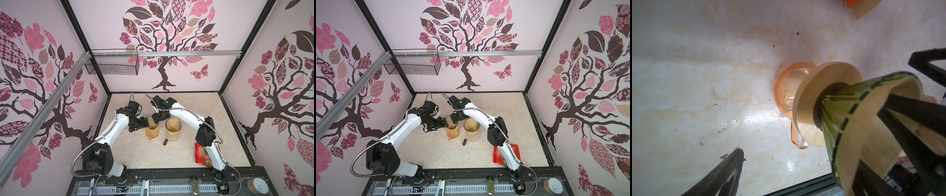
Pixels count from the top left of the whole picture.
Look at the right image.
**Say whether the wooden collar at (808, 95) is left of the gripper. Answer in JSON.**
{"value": false}

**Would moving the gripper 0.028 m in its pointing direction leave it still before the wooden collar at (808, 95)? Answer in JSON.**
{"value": true}

